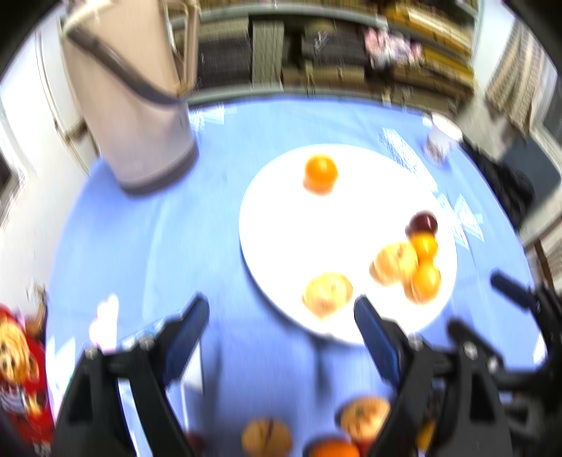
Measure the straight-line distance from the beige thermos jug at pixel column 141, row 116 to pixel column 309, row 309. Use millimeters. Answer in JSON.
{"answer_mm": 288}
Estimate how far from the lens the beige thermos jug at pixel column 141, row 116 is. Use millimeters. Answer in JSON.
{"answer_mm": 190}
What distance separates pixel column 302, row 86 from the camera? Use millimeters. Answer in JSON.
{"answer_mm": 1002}
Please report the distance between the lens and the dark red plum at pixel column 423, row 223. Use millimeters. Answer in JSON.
{"answer_mm": 215}
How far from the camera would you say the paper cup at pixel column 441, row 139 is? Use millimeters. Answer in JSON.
{"answer_mm": 301}
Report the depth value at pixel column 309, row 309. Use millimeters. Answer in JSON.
{"answer_mm": 181}
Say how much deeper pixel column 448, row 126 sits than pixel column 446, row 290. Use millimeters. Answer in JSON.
{"answer_mm": 126}
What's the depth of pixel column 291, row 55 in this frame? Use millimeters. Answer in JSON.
{"answer_mm": 1116}
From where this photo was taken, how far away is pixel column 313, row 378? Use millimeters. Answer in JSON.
{"answer_mm": 170}
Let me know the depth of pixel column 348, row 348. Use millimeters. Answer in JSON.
{"answer_mm": 185}
